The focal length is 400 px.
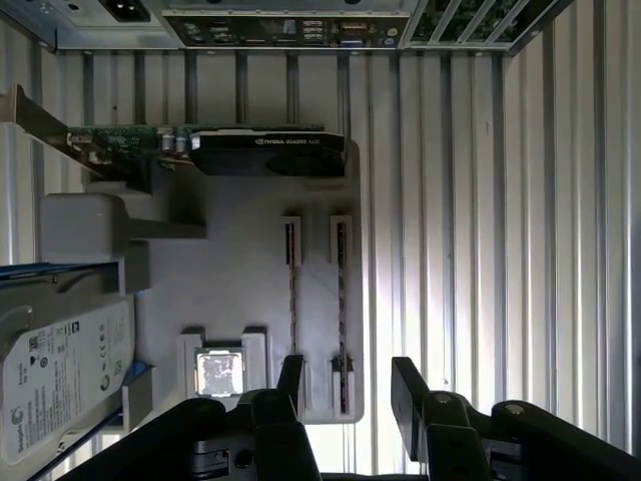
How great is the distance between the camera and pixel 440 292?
30.4 centimetres

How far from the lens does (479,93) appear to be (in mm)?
301

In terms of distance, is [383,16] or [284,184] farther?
[284,184]

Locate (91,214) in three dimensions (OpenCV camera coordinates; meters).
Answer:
(-0.093, -0.012, 0.159)

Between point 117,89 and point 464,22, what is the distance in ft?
0.834

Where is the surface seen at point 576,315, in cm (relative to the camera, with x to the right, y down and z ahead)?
(20.0, 5.5, 30.7)

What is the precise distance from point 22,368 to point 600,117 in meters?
0.410

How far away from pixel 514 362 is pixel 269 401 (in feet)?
0.864

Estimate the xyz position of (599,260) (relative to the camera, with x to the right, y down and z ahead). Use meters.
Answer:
(0.218, 0.012, 0.306)

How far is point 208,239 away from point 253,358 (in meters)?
0.093

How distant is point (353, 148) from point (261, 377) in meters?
0.181

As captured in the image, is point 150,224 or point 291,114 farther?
point 291,114

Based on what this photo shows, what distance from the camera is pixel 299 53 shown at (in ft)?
0.973

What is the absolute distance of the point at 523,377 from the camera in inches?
12.11

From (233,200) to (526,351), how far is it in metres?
0.254

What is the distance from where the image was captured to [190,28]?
26.3 cm

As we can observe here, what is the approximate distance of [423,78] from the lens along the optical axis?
300mm

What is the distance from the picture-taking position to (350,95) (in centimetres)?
29.9

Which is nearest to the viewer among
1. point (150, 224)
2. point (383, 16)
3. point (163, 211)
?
point (150, 224)

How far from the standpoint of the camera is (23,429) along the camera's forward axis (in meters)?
0.188

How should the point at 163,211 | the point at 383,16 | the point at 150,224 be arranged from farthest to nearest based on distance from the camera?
the point at 163,211
the point at 383,16
the point at 150,224

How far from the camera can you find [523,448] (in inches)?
3.93
